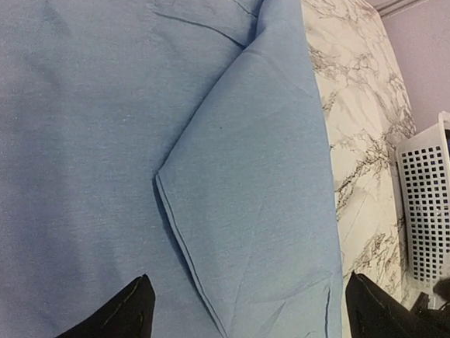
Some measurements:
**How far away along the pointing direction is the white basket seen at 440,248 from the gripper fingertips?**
17.7cm.

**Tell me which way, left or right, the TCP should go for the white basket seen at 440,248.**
Right.

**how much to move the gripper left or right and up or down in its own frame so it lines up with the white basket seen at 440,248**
Right by 31.3cm, then down by 18.6cm.

